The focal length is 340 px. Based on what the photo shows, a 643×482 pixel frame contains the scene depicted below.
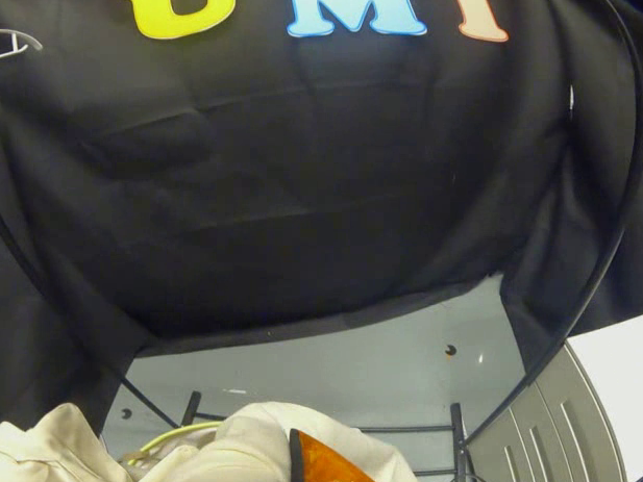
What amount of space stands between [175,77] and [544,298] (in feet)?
4.557

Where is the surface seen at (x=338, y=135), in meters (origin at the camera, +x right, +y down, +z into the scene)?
(0.049, -0.317, 0.841)

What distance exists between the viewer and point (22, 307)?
0.709 meters

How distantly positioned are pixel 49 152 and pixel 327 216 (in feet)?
2.774

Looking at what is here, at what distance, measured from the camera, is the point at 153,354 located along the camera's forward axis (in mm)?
1164

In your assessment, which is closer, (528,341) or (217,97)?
(217,97)

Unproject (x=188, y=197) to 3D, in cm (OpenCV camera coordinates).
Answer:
(-36.0, -14.7, 85.8)

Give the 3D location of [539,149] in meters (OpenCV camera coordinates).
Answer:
(0.754, -0.395, 0.939)

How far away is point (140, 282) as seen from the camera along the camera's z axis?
97.2 centimetres

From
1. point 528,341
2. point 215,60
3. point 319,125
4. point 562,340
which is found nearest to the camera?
point 562,340

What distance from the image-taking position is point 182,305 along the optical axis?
107.5cm

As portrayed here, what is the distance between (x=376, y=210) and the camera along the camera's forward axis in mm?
1009

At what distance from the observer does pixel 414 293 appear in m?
1.274

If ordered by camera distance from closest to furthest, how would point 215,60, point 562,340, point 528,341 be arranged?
1. point 562,340
2. point 215,60
3. point 528,341

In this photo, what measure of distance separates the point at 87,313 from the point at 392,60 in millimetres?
1277

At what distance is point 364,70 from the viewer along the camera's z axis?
0.739 metres

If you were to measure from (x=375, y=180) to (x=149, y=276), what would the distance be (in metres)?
0.778

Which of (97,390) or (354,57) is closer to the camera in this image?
(354,57)

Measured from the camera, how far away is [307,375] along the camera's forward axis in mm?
1079

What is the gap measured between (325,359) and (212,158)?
853mm

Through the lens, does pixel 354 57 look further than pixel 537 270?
No

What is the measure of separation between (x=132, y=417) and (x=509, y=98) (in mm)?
1788

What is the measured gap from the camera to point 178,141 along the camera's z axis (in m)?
0.762
